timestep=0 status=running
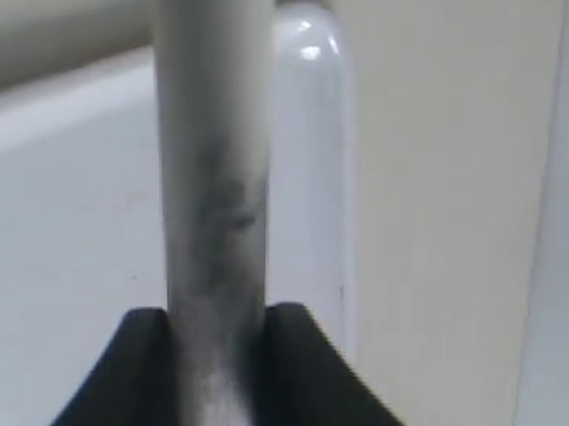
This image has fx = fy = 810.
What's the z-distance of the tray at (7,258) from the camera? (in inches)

8.9 inches

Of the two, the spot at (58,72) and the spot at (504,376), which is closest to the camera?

the spot at (58,72)

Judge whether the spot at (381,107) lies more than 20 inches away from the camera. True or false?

false

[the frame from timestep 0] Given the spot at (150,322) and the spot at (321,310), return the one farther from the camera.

the spot at (321,310)

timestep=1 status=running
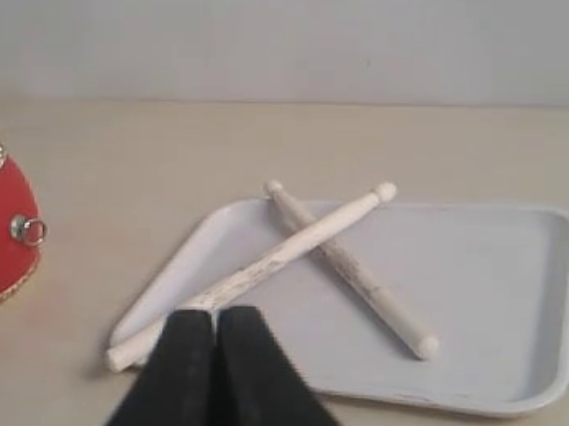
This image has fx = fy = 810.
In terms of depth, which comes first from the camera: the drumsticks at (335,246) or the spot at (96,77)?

the drumsticks at (335,246)

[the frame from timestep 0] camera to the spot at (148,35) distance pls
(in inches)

9.6 inches

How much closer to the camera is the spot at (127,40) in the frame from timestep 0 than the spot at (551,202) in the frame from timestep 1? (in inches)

13.4 inches

